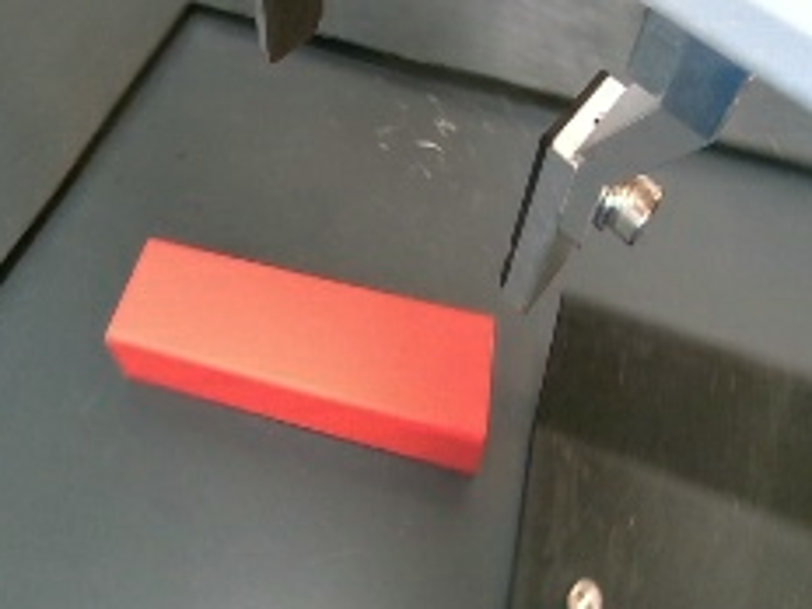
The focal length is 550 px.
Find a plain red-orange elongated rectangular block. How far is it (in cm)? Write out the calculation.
Pixel: (407, 376)
Edge pixels: (124, 297), (488, 397)
Span in the image = √((488 − 124)² + (397 − 297)²) = 377 px
Physical span ≈ 14.9 cm
Distance from the camera = focal length × physical span / span in the image = 550 × 14.9 / 377 = 21.7 cm
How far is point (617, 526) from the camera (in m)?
0.194
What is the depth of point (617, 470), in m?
0.204
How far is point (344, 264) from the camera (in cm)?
26.3
